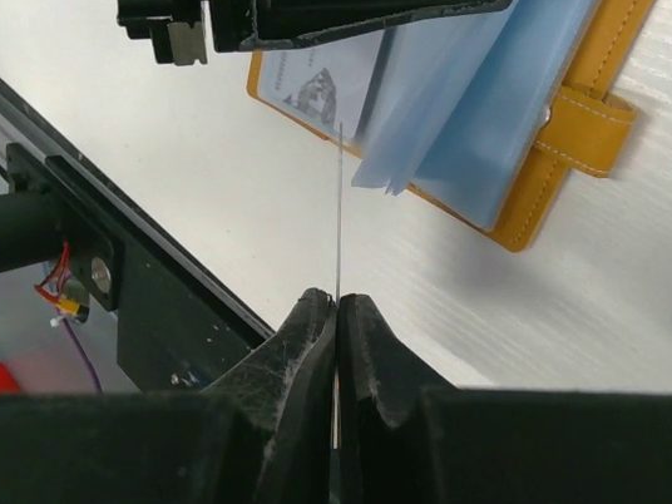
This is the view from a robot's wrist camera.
The range from the camera to point 38,367 is 64.2 cm.
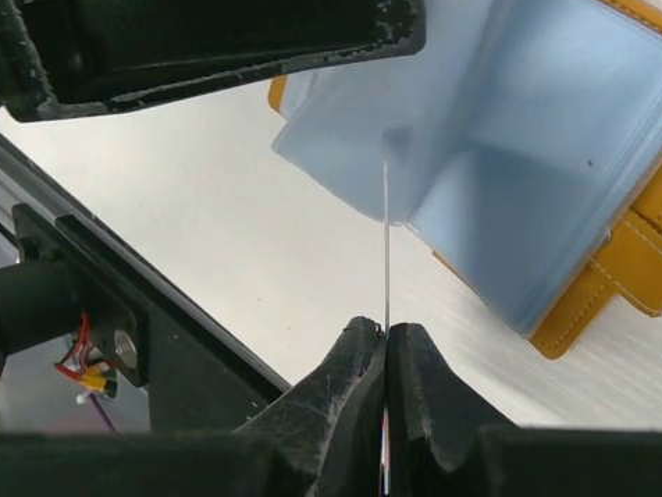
The range from the camera to point 305,362 is 30.5 cm.
